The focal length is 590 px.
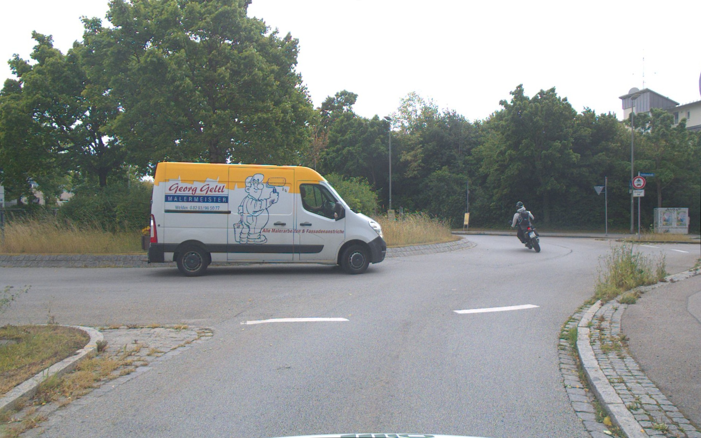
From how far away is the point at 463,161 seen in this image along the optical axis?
45318 millimetres

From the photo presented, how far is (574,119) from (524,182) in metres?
5.46

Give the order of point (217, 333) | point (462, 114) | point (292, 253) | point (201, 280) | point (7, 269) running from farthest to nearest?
point (462, 114) → point (7, 269) → point (292, 253) → point (201, 280) → point (217, 333)

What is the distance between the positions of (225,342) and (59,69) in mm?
18880

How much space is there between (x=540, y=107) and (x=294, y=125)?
86.1 feet

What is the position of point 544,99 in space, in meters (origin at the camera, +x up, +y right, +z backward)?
(7.38, 12.53, -39.26)

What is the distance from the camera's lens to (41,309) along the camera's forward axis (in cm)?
903

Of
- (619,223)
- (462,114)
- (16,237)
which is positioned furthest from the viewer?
(462,114)

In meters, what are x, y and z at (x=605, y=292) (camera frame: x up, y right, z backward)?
(-1.27, 4.29, -10.15)

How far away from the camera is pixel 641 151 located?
1600 inches

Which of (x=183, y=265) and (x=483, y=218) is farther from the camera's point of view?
(x=483, y=218)

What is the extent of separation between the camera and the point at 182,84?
16.5 meters

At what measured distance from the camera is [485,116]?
50631 mm

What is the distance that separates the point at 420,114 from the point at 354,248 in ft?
125

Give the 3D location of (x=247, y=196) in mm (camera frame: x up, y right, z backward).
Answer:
(407, -2436, -13250)

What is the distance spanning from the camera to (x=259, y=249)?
43.5 feet

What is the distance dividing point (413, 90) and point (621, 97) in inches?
1120

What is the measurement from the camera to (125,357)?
607 centimetres

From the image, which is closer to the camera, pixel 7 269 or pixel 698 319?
pixel 698 319

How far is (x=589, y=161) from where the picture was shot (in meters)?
39.1

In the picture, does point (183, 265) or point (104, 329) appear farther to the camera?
point (183, 265)

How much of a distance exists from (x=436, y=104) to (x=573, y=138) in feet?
51.6

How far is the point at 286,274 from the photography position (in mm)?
13496
